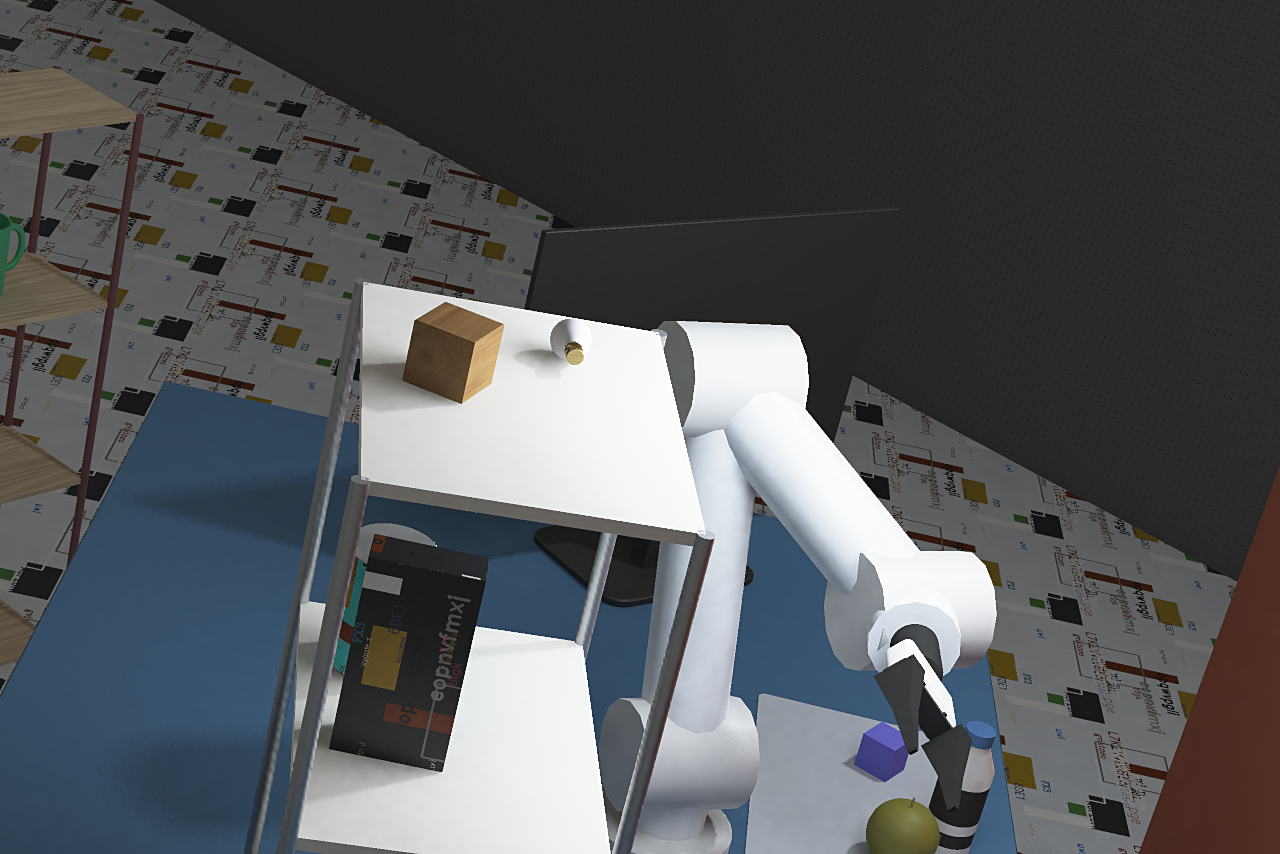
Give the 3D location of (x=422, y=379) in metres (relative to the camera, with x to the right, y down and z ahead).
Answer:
(-0.157, -0.034, 1.908)

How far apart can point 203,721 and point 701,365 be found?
0.612 m

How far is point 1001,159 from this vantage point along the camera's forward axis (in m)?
5.247

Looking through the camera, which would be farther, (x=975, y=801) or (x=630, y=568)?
(x=630, y=568)

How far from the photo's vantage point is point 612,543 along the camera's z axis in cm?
217.8

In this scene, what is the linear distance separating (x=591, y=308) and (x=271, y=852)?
0.714 meters

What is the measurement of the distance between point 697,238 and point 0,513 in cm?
182.4

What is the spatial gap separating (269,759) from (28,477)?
166.0 cm

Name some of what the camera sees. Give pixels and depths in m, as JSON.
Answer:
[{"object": "bottle", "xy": [973, 794], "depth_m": 2.572}]

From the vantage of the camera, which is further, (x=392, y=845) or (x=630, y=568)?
(x=630, y=568)

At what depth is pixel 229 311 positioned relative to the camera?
5165 millimetres

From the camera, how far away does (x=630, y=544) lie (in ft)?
9.988

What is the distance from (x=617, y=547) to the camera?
3030 millimetres

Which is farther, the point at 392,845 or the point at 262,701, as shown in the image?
the point at 262,701

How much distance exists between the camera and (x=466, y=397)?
1906 mm

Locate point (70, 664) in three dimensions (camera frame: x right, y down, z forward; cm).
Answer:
(-55.3, 23.1, 257.4)

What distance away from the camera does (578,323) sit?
6.571 feet

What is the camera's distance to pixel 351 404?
16.121 feet
